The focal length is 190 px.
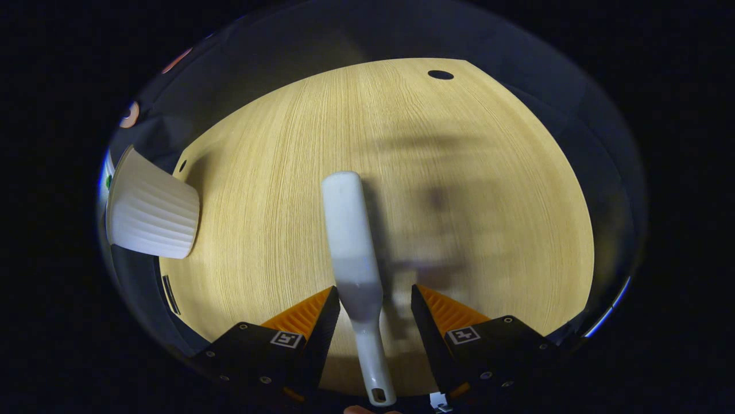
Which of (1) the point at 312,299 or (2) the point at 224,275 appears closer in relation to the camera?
(1) the point at 312,299

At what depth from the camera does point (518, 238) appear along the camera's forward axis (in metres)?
0.151

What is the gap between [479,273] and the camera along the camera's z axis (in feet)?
0.497

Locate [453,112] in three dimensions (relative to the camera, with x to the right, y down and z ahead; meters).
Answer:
(0.125, -0.165, 0.215)

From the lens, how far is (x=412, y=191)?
0.191 meters

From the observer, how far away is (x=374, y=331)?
12.4 centimetres

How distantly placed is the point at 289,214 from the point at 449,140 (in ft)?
0.743

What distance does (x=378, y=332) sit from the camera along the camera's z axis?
12.5cm

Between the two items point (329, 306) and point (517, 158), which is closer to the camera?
point (329, 306)

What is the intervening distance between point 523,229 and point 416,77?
0.344 metres

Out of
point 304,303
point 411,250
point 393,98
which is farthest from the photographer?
point 393,98

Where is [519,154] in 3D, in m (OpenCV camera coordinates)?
(0.207, -0.088, 0.177)

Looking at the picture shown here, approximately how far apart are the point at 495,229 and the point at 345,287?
16.2 cm

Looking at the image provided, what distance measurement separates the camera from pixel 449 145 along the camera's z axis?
0.199m

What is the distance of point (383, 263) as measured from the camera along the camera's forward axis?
0.174 metres

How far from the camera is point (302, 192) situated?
0.216 metres

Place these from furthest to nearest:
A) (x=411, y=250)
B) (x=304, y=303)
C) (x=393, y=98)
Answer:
(x=393, y=98) → (x=411, y=250) → (x=304, y=303)

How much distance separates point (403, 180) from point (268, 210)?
0.177 m

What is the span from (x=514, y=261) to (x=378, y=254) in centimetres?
15.1

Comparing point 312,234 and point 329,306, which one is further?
point 312,234

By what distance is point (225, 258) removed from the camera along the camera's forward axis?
0.212m

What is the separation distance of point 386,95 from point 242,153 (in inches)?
11.28

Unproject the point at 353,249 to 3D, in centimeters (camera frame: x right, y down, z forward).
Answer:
(-1.2, 3.4, 14.1)
